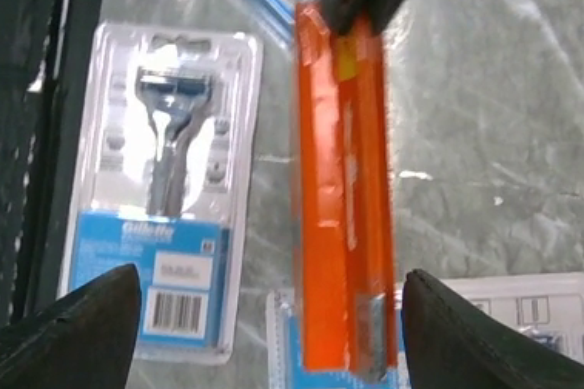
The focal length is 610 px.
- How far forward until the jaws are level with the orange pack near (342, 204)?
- 0.016 metres
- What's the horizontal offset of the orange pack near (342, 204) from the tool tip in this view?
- right by 0.019 metres
